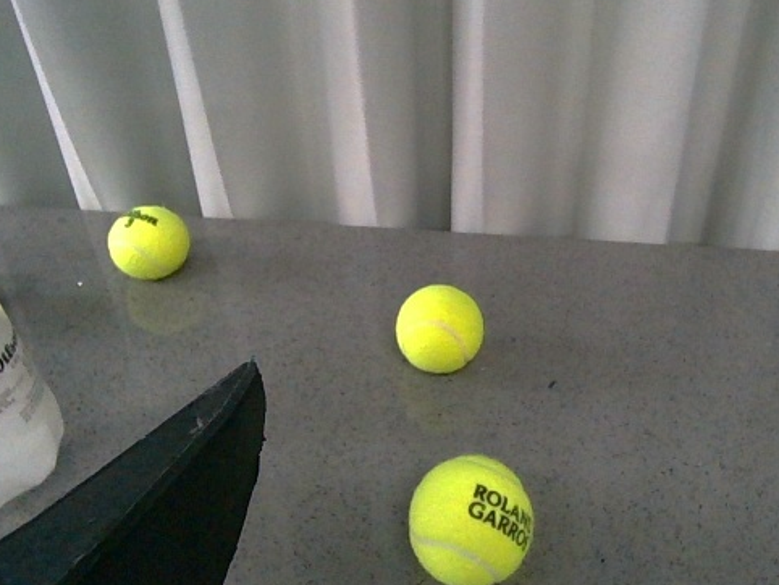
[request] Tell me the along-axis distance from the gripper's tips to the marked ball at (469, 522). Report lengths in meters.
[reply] 0.135
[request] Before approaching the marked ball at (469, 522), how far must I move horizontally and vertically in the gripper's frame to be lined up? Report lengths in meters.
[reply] 0.008 to the left / 0.218 down
